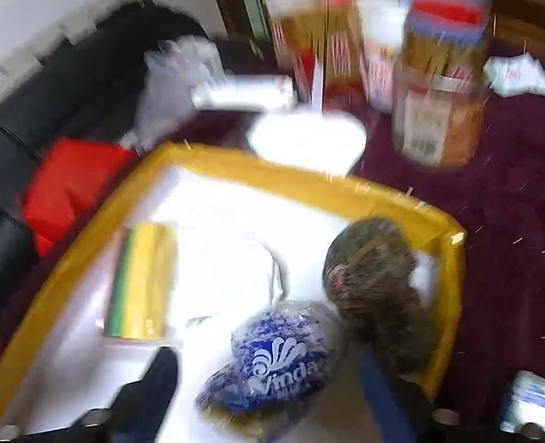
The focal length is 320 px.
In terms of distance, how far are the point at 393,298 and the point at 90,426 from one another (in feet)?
0.442

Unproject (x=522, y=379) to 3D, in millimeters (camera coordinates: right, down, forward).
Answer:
(126, 72, 110)

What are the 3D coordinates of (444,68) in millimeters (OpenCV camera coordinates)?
(118, -111, 184)

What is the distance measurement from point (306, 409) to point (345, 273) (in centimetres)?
7.3

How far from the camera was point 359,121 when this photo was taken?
306mm

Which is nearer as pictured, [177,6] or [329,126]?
[329,126]

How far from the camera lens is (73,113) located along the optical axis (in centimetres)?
89.9

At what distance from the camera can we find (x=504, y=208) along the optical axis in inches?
8.09

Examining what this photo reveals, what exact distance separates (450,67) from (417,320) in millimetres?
171

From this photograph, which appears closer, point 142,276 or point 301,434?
point 301,434

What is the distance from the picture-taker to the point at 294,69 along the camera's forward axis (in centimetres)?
32.0

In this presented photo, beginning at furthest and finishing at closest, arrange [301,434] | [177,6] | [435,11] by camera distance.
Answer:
[177,6]
[435,11]
[301,434]

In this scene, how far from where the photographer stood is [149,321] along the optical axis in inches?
7.07

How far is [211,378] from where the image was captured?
0.155 meters

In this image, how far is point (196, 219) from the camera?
8.95 inches

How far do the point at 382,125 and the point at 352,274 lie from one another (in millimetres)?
197

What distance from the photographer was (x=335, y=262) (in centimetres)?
17.0
